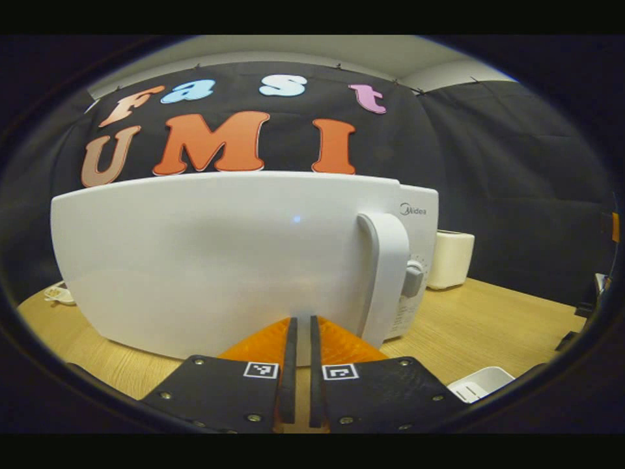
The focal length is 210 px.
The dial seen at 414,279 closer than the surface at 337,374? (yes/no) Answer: No
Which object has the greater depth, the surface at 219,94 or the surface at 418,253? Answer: The surface at 219,94
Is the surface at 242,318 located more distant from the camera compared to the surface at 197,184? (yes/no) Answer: Yes
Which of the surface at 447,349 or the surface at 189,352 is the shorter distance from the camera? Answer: The surface at 189,352
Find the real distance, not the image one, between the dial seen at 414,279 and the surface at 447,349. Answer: 12.1 centimeters
